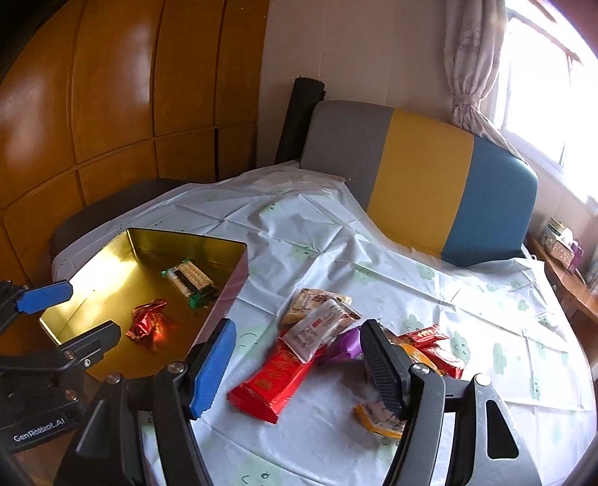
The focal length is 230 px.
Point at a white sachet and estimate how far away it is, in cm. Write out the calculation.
Pixel: (317, 329)
Opposite edges: (292, 351), (349, 304)
Span in pixels = sqrt((349 - 292)^2 + (351 - 304)^2) = 74 px
True span: about 8.9 cm
Distance = focal length * true span / span in pixels = 230 * 8.9 / 74 = 27.7 cm
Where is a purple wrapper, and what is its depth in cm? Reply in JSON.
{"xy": [345, 345], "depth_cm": 22.5}
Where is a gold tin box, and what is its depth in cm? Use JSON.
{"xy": [239, 273], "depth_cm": 31.6}
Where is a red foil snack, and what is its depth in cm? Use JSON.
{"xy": [147, 323], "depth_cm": 24.0}
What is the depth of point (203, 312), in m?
0.298
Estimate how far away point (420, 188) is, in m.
0.808
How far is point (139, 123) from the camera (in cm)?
66.2
